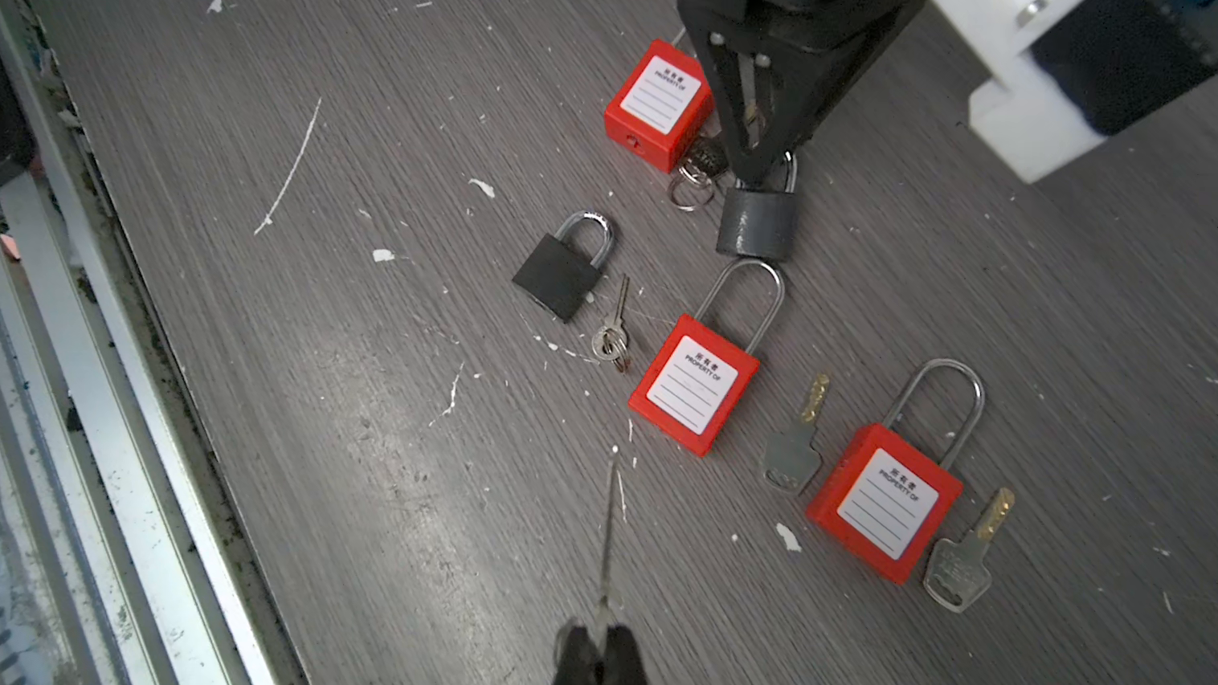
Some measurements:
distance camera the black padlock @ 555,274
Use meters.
0.253m.
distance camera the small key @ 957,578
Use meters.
0.219m.
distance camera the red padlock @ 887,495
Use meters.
0.212m.
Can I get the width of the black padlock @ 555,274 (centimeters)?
3.2cm.
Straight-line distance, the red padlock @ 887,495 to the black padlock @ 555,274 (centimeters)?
16.4cm.
